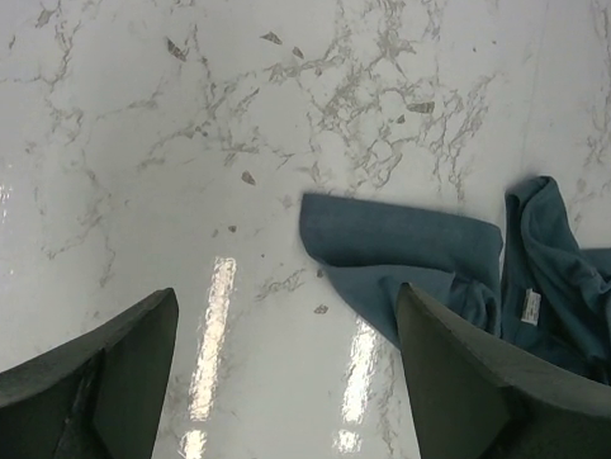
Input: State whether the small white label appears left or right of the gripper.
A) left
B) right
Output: B) right
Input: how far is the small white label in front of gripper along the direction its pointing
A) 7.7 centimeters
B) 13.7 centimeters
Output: B) 13.7 centimeters
